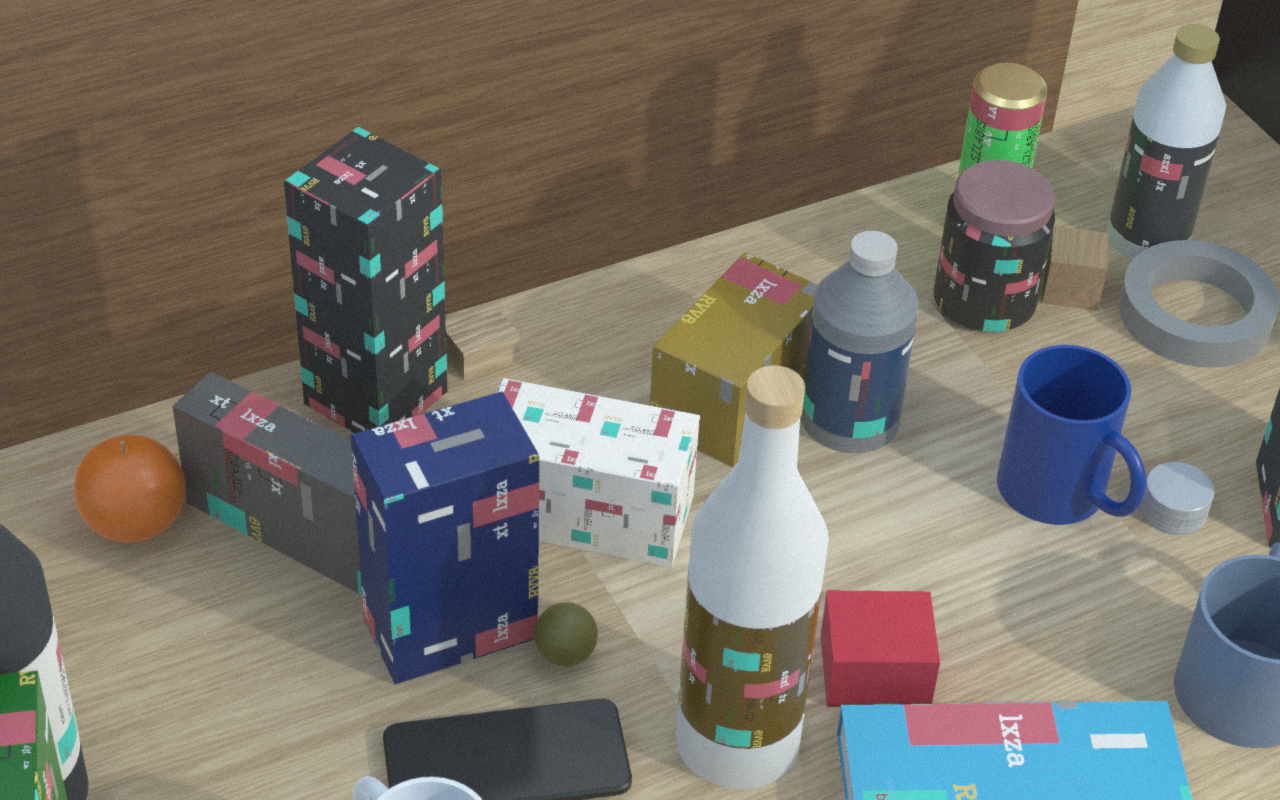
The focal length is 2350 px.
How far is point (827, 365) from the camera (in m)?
1.561
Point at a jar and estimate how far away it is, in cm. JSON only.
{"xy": [994, 246], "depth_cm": 163.4}
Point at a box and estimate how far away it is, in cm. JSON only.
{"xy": [609, 471], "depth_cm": 147.7}
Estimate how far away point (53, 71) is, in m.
1.651
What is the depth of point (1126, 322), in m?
1.705
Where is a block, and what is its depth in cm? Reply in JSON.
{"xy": [480, 340], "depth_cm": 163.5}
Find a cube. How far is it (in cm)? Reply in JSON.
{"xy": [1076, 268], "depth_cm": 169.5}
